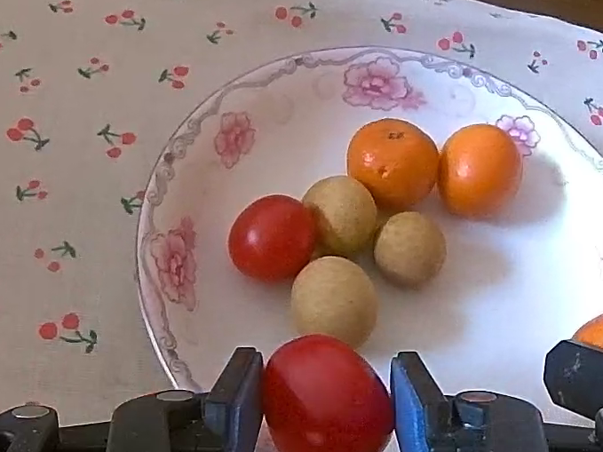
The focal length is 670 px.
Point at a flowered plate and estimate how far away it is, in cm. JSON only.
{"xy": [575, 252], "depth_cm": 24.6}
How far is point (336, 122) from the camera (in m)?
0.255
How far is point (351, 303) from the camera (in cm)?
20.0
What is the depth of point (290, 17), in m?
0.301
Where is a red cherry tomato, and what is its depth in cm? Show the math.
Position in the image: (273, 233)
Edge pixels: (255, 278), (291, 197)
Span in pixels = √((291 - 255)² + (278 - 197)²) = 89 px
Actual span ≈ 2.7 cm
Distance from the camera = focal length · actual span / span in pixels = 670 · 2.7 / 89 = 20.3 cm
